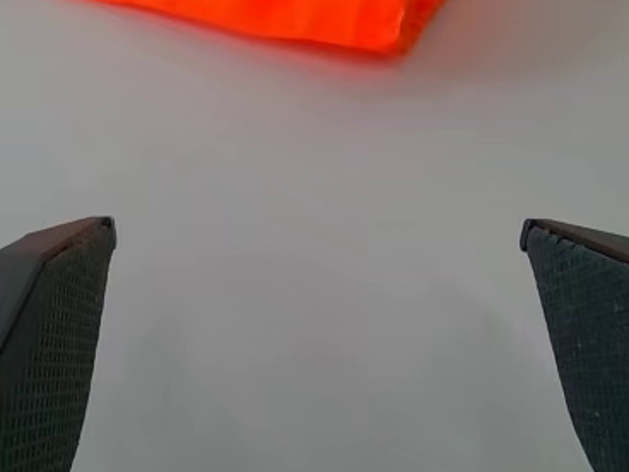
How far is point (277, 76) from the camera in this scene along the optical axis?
0.21 metres

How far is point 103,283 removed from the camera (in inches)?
3.81

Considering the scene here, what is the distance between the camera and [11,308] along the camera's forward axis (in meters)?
0.07

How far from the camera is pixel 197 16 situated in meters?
0.23

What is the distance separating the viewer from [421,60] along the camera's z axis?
21.4 centimetres

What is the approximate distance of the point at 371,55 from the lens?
21.6cm

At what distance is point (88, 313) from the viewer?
0.290 ft

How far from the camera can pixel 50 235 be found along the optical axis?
0.09 m
